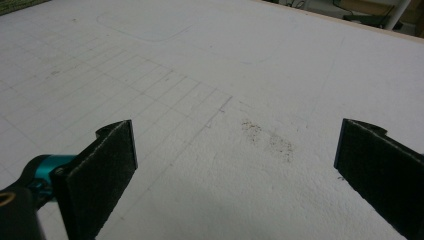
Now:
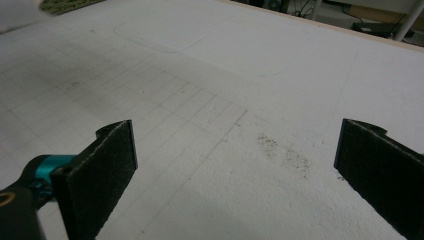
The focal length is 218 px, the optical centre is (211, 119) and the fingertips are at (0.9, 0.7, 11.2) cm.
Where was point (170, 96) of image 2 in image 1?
[153, 84]
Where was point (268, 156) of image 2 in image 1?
[252, 141]
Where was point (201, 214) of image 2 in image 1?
[183, 199]
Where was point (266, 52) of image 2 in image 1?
[252, 40]
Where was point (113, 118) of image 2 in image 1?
[94, 107]
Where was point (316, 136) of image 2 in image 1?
[300, 121]
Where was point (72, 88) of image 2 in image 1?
[52, 77]
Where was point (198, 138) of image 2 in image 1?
[181, 125]
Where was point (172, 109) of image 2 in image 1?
[155, 97]
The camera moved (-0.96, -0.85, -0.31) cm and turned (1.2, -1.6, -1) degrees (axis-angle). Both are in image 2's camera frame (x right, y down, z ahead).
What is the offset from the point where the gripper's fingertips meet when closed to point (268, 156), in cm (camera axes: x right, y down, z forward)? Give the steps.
In image 1: (252, 141)
Lens distortion: small
Without the rotation = (252, 141) rotated by (-1.2, 1.6, 1) degrees = (258, 147)
Disparity in x = 258 - 268 = -10 px
Pixels from centre = 258 - 211 = 47 px
Depth = (focal length * move right - pixels from centre * move ahead) / disparity = (218 * (-0.96) - 47 * (-0.31)) / (-10) = (-209.28 - (-14.57)) / (-10) = -194.71 / (-10) = 19.5 cm
Right of the camera = (x - centre x) * depth / focal length = (268 - 211) * 19.5 / 218 = 5.1 cm
Down from the camera = (y - centre y) * depth / focal length = (156 - 119) * 19.5 / 218 = 3.3 cm
Offset = (right, down, depth) - fingertips = (5.1, 3.3, 19.5) - (0.9, 0.7, 11.2) = (4.2, 2.6, 8.3) cm
Is that point where the fingertips would close? no
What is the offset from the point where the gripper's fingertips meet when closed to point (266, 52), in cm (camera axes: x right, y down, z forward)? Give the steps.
In image 1: (252, 40)
Lens distortion: small
Without the rotation = (252, 40) rotated by (-1.2, 1.6, 1) degrees = (259, 45)
Disparity in x = 259 - 266 = -7 px, too small to triangulate
Depth by eye: about 30.8 cm
Right of the camera = (x - centre x) * depth / focal length = (266 - 211) * 30.8 / 218 = 7.8 cm
Down from the camera = (y - centre y) * depth / focal length = (52 - 119) * 30.8 / 218 = -9.5 cm
Offset = (right, down, depth) - fingertips = (7.8, -9.5, 30.8) - (0.9, 0.7, 11.2) = (6.9, -10.2, 19.6) cm
Is that point where the fingertips would close? no
